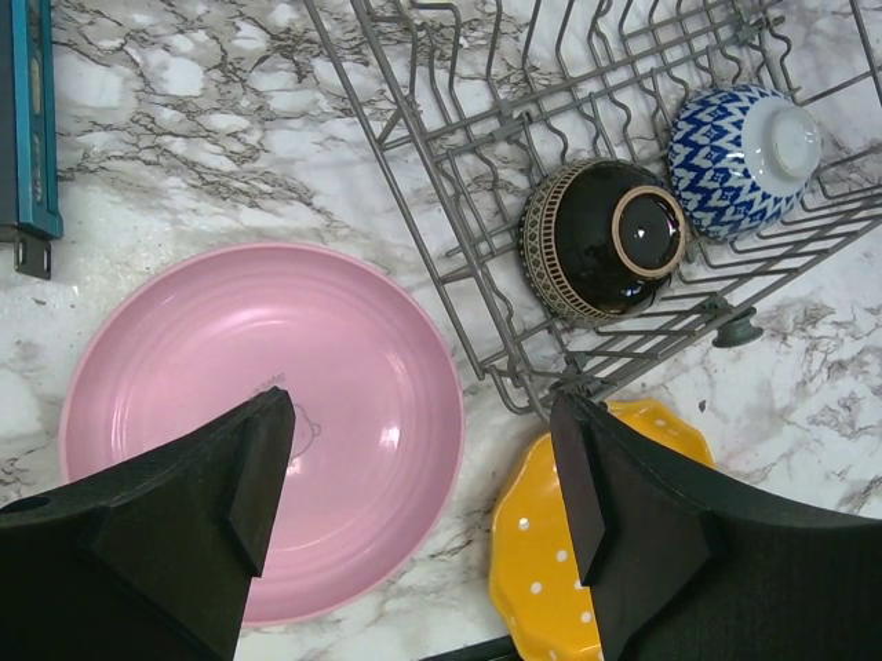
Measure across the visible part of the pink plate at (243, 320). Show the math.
Actual span ≈ 19.7 cm
Edge pixels: (129, 298), (424, 538)
Span in pixels = √((424 − 129)² + (538 − 298)²) = 380 px
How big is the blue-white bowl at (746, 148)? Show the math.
Actual span ≈ 9.9 cm
Edge pixels: (672, 173), (820, 148)
Span in pixels = √((820 − 672)² + (173 − 148)²) = 150 px
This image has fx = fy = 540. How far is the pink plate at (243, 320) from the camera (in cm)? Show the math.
Depth = focal length × actual span ÷ span in pixels = 540 × 19.7 ÷ 380 = 28.0 cm
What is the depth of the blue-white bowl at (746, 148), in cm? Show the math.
Depth = focal length × actual span ÷ span in pixels = 540 × 9.9 ÷ 150 = 35.6 cm
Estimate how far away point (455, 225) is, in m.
0.340
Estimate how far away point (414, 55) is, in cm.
30.4
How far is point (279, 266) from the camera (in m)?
0.286
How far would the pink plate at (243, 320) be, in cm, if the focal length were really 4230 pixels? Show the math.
Depth = focal length × actual span ÷ span in pixels = 4230 × 19.7 ÷ 380 = 219.3 cm
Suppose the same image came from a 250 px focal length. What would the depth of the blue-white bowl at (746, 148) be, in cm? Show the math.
Depth = focal length × actual span ÷ span in pixels = 250 × 9.9 ÷ 150 = 16.5 cm
